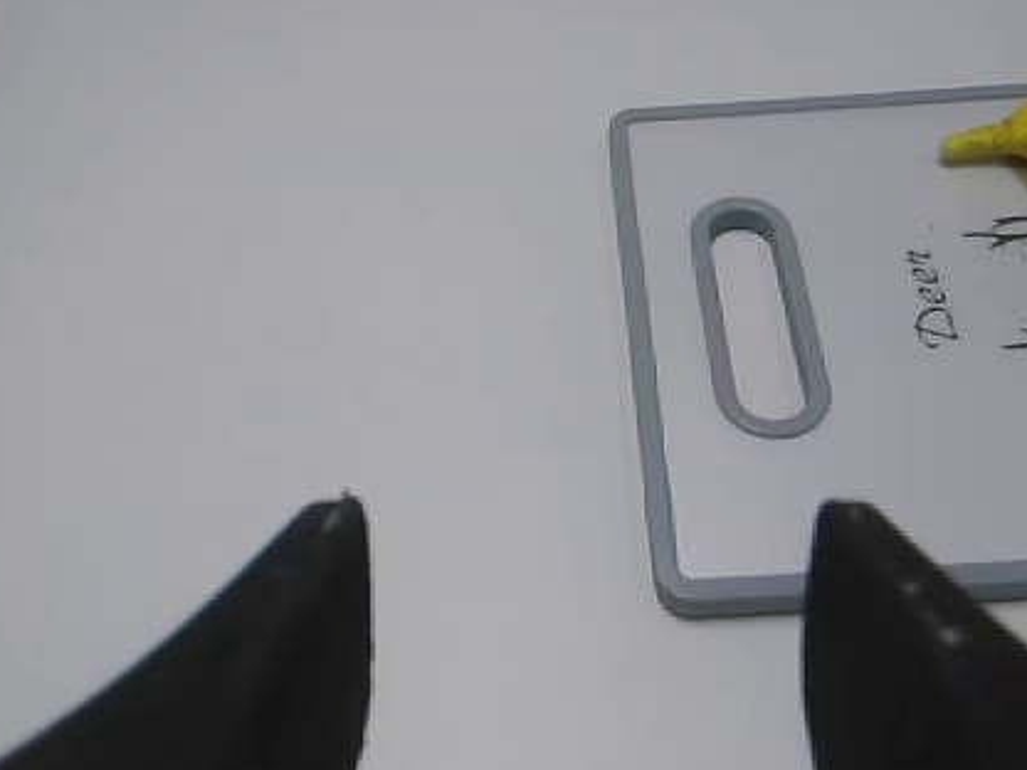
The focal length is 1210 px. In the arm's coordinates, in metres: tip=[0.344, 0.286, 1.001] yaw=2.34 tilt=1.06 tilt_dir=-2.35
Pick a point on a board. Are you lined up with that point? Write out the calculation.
Board: at (1015, 373)
Going straight down, the gripper lands: below the image
Gap right in the image ≈ 0.147 m
Gap up in the image ≈ 0.198 m
Image right, in the arm's axes = (cos(yaw), sin(yaw)) = (cos(2.34), sin(2.34)) = (-0.696, 0.718)
Image up, in the arm's axes = (-sin(yaw), cos(yaw)) = (-0.718, -0.696)
Move = gap right * image right + gap up * image up = 0.147 * (-0.696, 0.718) + 0.198 * (-0.718, -0.696) = (-0.244, -0.032) m
New position = tip + move = (0.344, 0.286) + (-0.244, -0.032) = (0.100, 0.254) m
Length of the move = sqrt((-0.244)^2 + (-0.032)^2) = 0.246 m
Lined up (within 0.02 m)? 0.246 >= 0.02, so no
